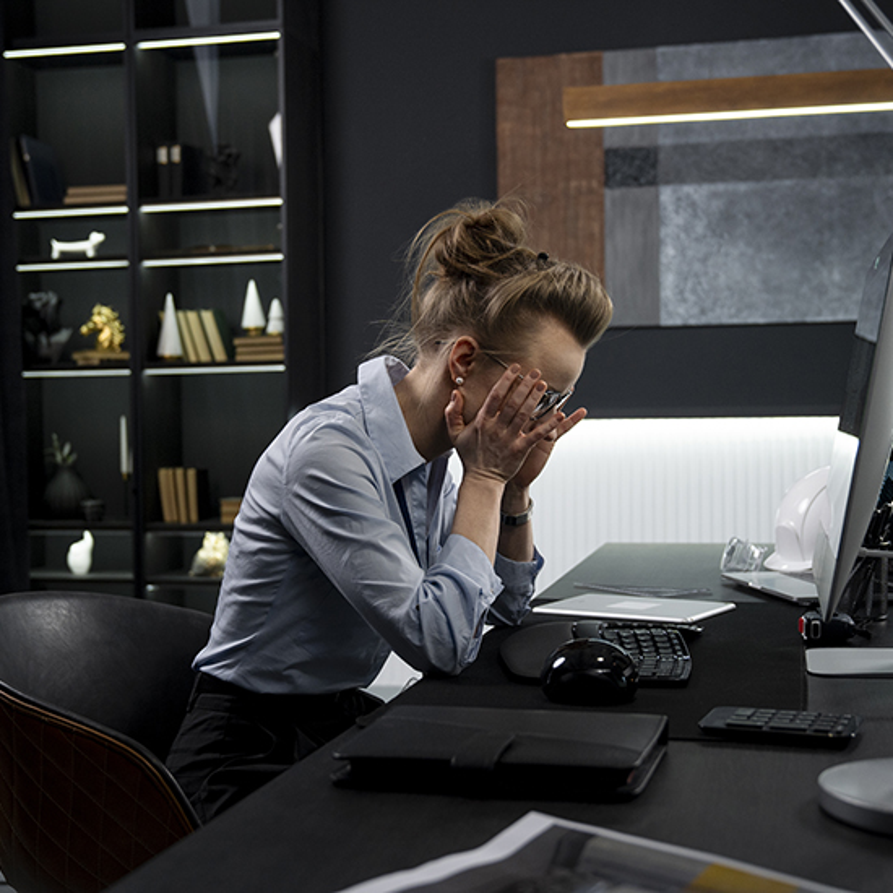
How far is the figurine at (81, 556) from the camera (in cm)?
405.9
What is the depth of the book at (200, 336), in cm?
394.7
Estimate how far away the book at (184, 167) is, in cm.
391.6
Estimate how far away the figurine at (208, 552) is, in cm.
393.0
